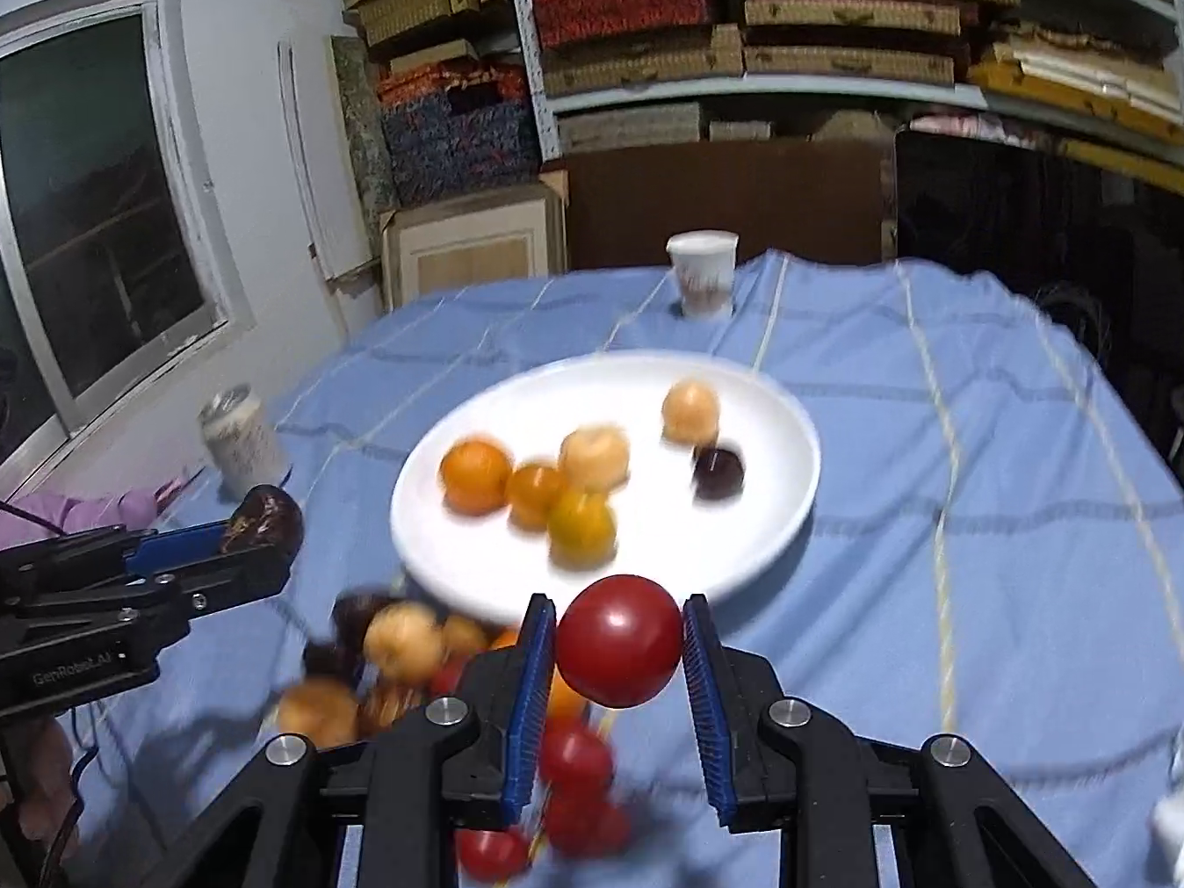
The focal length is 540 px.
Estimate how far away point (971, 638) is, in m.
0.210
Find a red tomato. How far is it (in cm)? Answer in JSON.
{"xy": [618, 634], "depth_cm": 11.2}
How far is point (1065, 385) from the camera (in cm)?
34.9
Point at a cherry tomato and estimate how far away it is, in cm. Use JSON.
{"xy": [477, 467], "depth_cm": 31.1}
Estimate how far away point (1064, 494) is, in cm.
25.8
